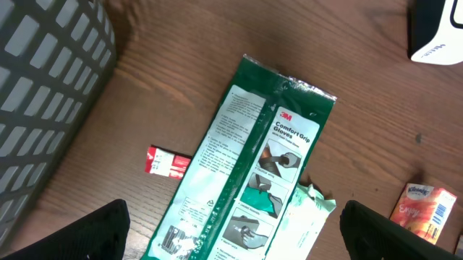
Is the small red packet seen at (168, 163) wider than a width of 56 mm?
No
Image-space vertical direction of the small red packet relative to the green glove package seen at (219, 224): up or down?
up
